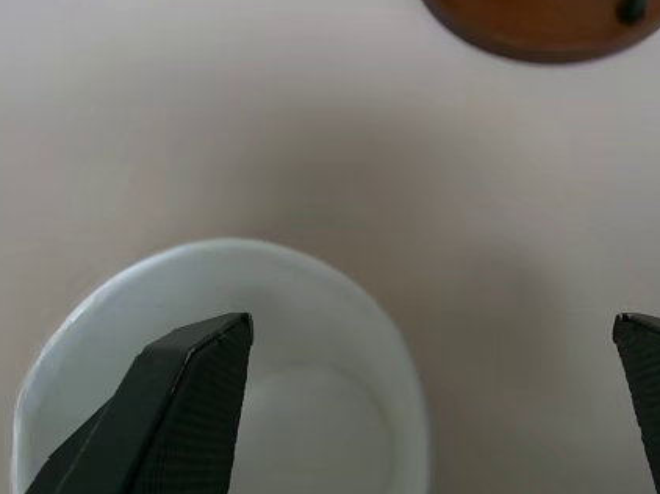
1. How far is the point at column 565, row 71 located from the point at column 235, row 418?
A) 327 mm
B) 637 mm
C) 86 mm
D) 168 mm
D
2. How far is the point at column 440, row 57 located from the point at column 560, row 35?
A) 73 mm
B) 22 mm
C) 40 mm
C
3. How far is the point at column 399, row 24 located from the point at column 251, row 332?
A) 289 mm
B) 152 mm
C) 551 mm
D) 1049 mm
B
